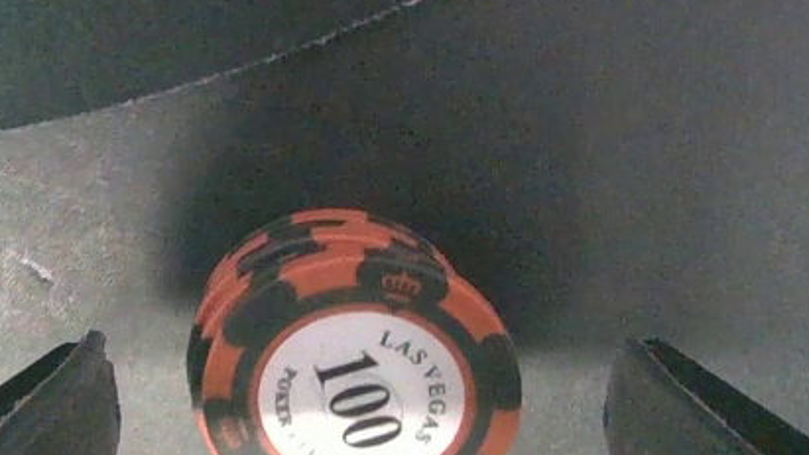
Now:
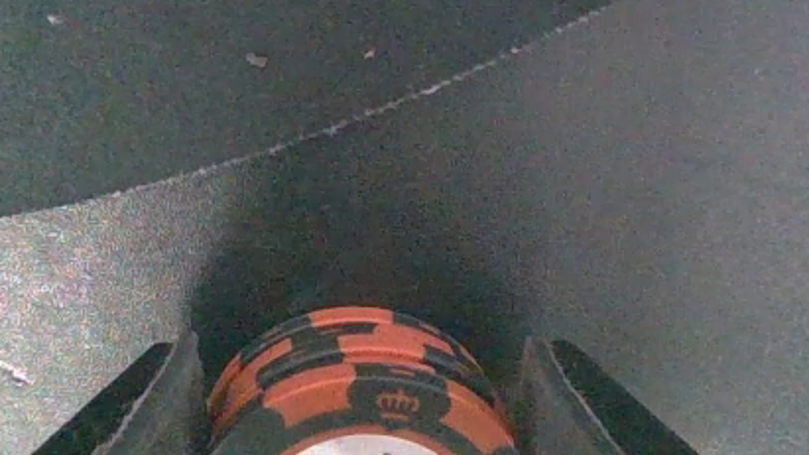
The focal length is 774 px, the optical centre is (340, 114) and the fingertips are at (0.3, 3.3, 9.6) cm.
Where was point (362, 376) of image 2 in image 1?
[370, 258]
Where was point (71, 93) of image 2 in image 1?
[87, 8]
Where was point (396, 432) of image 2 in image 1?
[397, 312]
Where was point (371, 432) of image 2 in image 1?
[374, 310]
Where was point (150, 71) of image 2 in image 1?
out of view
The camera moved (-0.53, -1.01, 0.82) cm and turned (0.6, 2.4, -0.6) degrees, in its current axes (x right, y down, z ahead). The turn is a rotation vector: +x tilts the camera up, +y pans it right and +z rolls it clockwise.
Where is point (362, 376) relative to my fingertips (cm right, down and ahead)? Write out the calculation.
Same point in image 1: (370, 258)
Lens distortion: small
Corrected for the turn = (370, 258) rotated by (-0.6, -2.4, 0.6) degrees = (336, 266)
Disparity in y = 266 - 376 = -110 px
Pixels from centre = 266 - 114 = 152 px
Depth = (focal length × move down - pixels from centre × move ahead) / disparity = (774 × (-1.01) - 152 × 0.82) / (-110) = (-781.74 - 124.64) / (-110) = -906.38 / (-110) = 8.2 cm
Right of the camera = (x - centre x) × depth / focal length = (362 - 340) × 8.2 / 774 = 0.2 cm
Down from the camera = (y - centre y) × depth / focal length = (376 - 114) × 8.2 / 774 = 2.8 cm
From the fingertips = (right, down, depth) - fingertips = (0.2, 2.8, 8.2) - (0.3, 3.3, 9.6) = (-0.1, -0.5, -1.4) cm
Between the fingers? maybe
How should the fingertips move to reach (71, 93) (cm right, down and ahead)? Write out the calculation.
Same point in image 1: (87, 8)
Lens distortion: small
Corrected for the turn = (87, 8) rotated by (-0.6, -2.4, 0.6) degrees = (52, 12)
Disparity in y = 12 - 93 = -81 px
Pixels from centre = 12 - 114 = -102 px
Depth = (focal length × move down - pixels from centre × move ahead) / disparity = (774 × (-1.01) - (-102) × 0.82) / (-81) = (-781.74 - (-83.64)) / (-81) = -698.1 / (-81) = 8.6 cm
Right of the camera = (x - centre x) × depth / focal length = (71 - 340) × 8.6 / 774 = -3.0 cm
Down from the camera = (y - centre y) × depth / focal length = (93 - 114) × 8.6 / 774 = -0.2 cm
From the fingertips = (right, down, depth) - fingertips = (-3.0, -0.2, 8.6) - (0.3, 3.3, 9.6) = (-3.3, -3.5, -1.0) cm
Between the fingers? no
